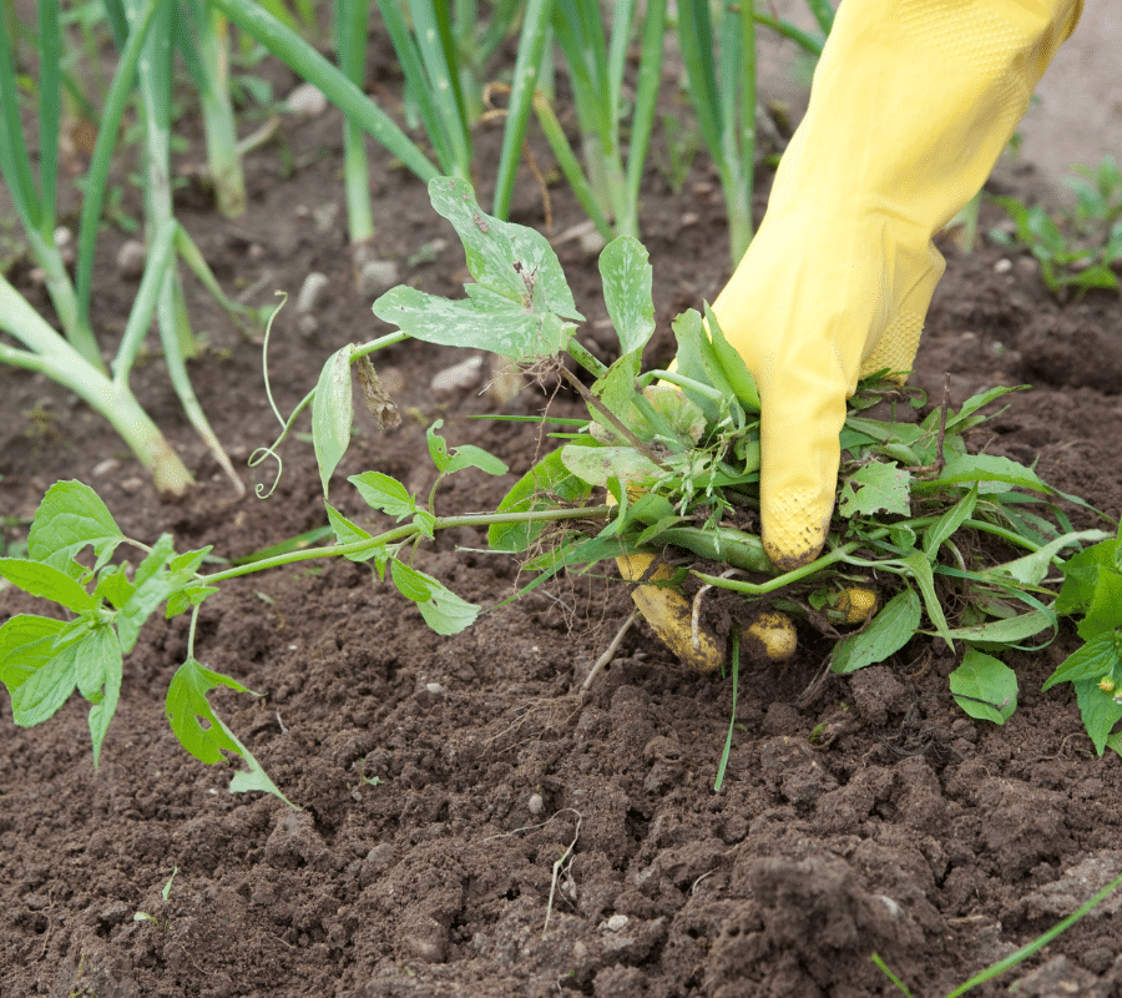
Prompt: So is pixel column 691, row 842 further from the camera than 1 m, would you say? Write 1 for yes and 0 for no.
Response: 0

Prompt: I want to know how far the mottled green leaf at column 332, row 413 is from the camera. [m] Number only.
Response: 0.524

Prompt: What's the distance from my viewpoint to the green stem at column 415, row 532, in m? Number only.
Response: 0.565

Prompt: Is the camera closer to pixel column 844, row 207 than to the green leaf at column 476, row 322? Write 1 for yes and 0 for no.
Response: 0

